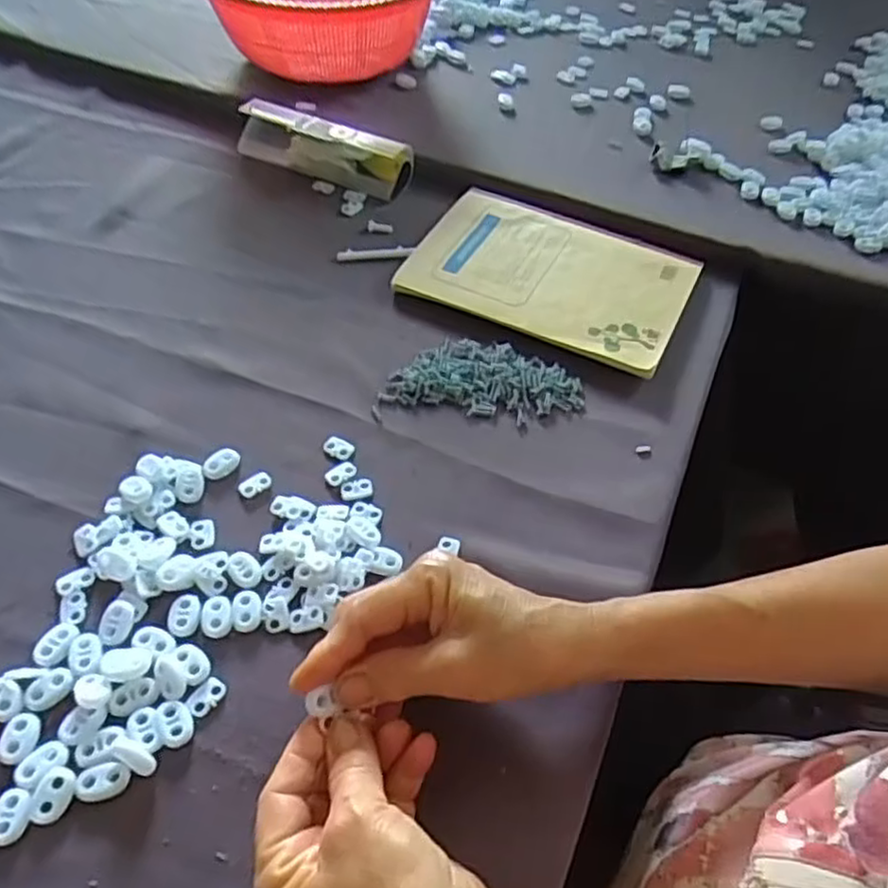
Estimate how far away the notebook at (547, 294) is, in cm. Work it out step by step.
Edge pixels: (423, 237), (677, 324)
Actual size: about 20.9 cm
Size in pixels = sqrt((677 - 423)^2 + (324 - 237)^2) = 268 px
Focal length: about 710 px
Distance = focal length * actual size / size in pixels = 710 * 20.9 / 268 = 55.4 cm
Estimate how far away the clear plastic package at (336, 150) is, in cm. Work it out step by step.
Edge pixels: (238, 111), (414, 167)
Actual size: about 16.0 cm
Size in pixels = sqrt((414 - 238)^2 + (167 - 111)^2) = 185 px
Distance = focal length * actual size / size in pixels = 710 * 16.0 / 185 = 61.4 cm
